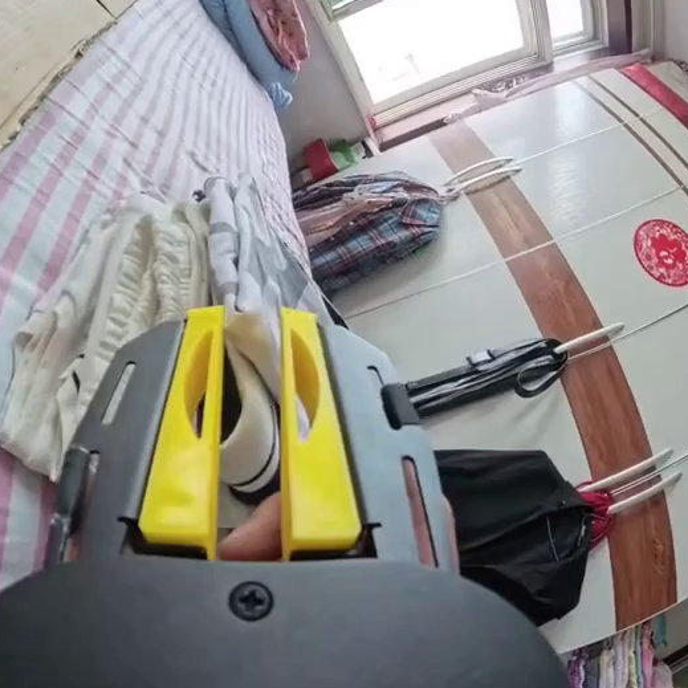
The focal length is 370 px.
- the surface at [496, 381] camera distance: 152cm
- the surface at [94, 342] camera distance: 24cm
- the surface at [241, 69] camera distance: 132cm
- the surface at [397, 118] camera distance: 274cm
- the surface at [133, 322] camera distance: 25cm
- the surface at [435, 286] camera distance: 187cm
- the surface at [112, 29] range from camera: 46cm
